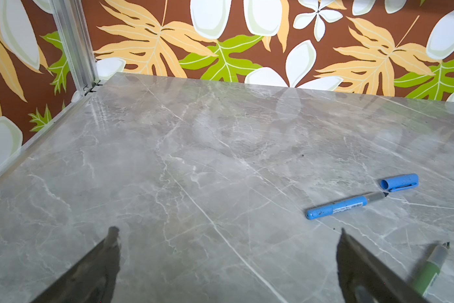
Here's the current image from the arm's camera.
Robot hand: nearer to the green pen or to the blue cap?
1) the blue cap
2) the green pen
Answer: 2) the green pen
